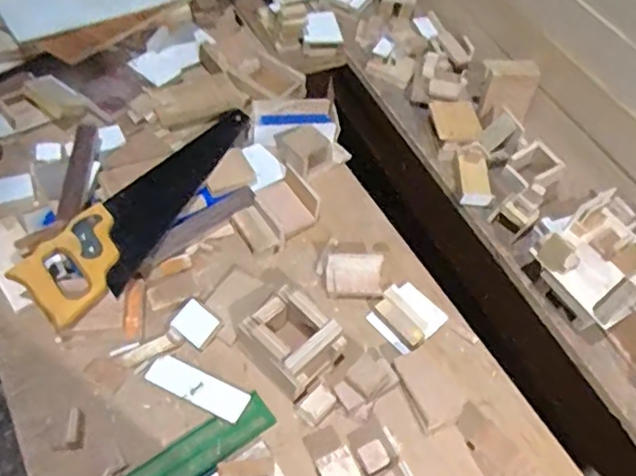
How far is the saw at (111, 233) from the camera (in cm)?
78.1
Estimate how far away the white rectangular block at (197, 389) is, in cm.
68.2
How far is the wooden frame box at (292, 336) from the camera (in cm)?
69.7
